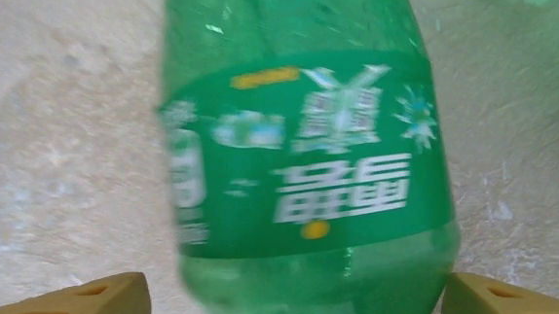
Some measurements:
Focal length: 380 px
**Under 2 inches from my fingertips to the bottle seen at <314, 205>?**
yes

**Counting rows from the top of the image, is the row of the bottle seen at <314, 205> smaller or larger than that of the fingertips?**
smaller

